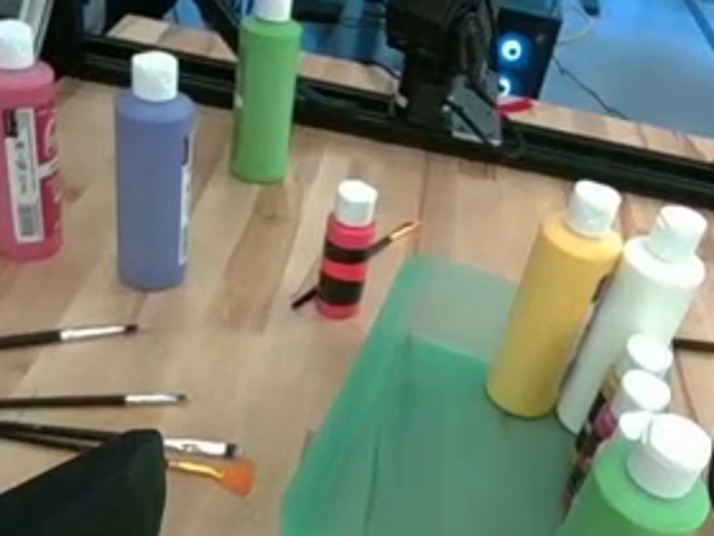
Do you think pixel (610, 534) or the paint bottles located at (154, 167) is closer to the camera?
pixel (610, 534)

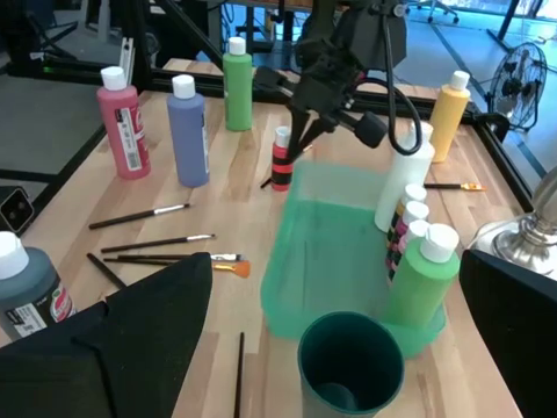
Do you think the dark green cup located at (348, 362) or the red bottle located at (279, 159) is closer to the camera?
the dark green cup

